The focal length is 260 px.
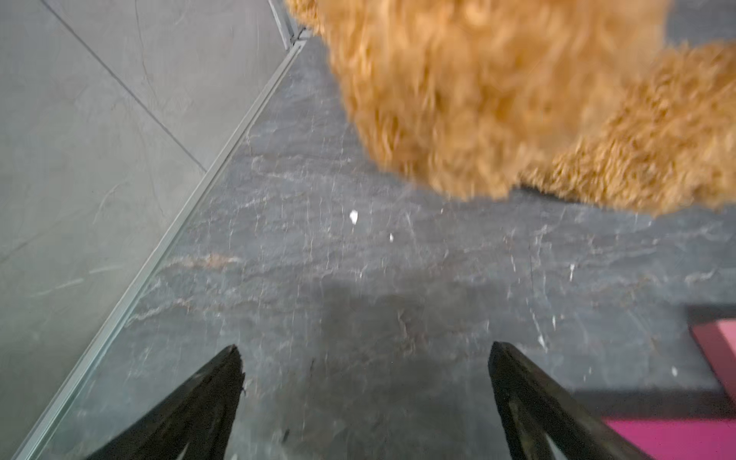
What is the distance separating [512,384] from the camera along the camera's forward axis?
0.080 m

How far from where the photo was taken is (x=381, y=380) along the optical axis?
138 millimetres

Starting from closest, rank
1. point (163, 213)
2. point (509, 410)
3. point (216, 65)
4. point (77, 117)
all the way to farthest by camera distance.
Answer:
1. point (509, 410)
2. point (77, 117)
3. point (163, 213)
4. point (216, 65)

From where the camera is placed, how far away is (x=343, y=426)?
130 millimetres

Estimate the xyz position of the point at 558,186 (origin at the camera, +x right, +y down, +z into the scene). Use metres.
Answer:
(0.102, -0.017, 0.137)

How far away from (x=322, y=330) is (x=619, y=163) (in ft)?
0.559

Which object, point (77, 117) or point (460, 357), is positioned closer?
point (460, 357)

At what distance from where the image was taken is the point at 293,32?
455 mm

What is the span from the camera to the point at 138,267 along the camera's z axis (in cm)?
26.6

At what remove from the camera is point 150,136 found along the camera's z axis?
26.3cm

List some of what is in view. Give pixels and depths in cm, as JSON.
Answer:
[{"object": "bare dark tabletop", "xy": [358, 259], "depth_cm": 17.8}]

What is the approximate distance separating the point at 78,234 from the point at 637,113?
1.263 ft

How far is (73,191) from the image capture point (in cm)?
21.4

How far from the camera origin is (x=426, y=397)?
0.429 feet

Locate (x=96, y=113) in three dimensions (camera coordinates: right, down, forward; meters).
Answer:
(-0.235, -0.087, 0.221)

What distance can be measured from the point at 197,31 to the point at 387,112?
1.189 ft

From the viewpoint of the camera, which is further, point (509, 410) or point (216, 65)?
point (216, 65)

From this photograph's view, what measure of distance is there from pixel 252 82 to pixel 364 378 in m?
0.405
